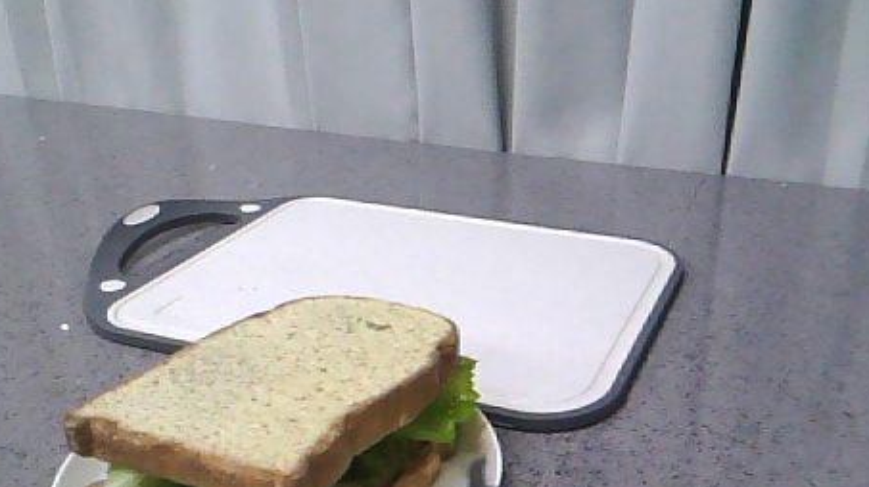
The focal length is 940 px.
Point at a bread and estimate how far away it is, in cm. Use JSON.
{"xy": [256, 417], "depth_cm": 34.6}
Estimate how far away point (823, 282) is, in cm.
60.0
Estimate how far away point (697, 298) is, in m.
0.58
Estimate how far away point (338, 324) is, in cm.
41.7
